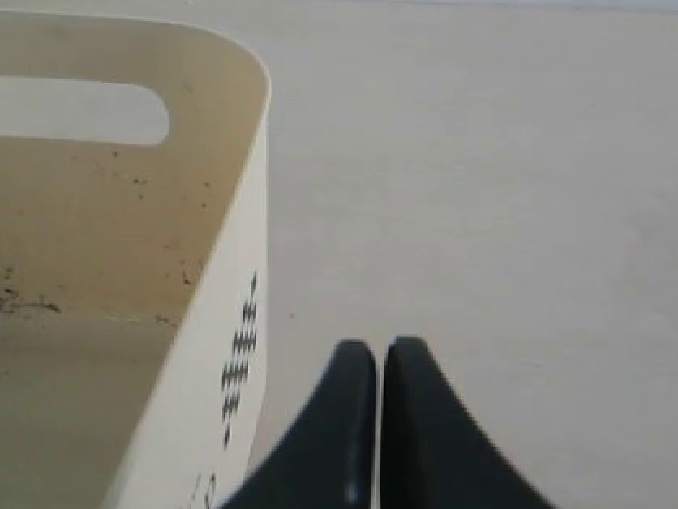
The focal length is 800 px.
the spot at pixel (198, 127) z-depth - 0.303 m
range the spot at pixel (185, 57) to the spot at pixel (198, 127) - 0.028 m
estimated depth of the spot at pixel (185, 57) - 0.287 m
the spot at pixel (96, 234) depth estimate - 0.349 m
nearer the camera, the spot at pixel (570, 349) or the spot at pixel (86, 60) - the spot at pixel (86, 60)
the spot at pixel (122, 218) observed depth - 0.341 m
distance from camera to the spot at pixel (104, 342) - 0.363 m
